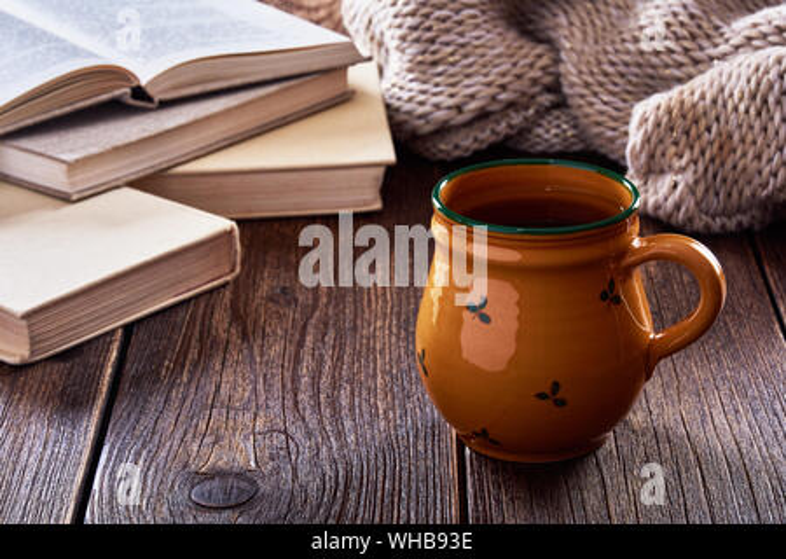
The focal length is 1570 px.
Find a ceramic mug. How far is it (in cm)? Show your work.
Position in the image: (545, 306)
Edges: (514, 460), (580, 163)
Apparent size = sqrt((580 - 514)**2 + (460 - 163)**2) = 304 px
Real size ~ 11.7 cm
Depth = focal length * real size / apparent size = 1570 * 11.7 / 304 = 60.4 cm
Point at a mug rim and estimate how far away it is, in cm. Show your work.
Position in the image: (537, 229)
Edges: (432, 196), (640, 198)
Apparent size = sqrt((640 - 432)**2 + (198 - 196)**2) = 208 px
Real size ~ 7.8 cm
Depth = focal length * real size / apparent size = 1570 * 7.8 / 208 = 58.9 cm
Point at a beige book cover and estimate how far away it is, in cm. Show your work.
Position in the image: (294, 161)
Edges: (133, 186), (388, 133)
Apparent size = sqrt((388 - 133)**2 + (186 - 133)**2) = 260 px
Real size ~ 14.4 cm
Depth = focal length * real size / apparent size = 1570 * 14.4 / 260 = 87.0 cm
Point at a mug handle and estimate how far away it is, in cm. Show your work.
Position in the image: (704, 280)
Edges: (676, 234), (685, 346)
Apparent size = sqrt((685 - 676)**2 + (346 - 234)**2) = 112 px
Real size ~ 4.3 cm
Depth = focal length * real size / apparent size = 1570 * 4.3 / 112 = 60.3 cm
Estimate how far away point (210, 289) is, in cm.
78.1
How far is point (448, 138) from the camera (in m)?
0.922
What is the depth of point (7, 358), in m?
0.706
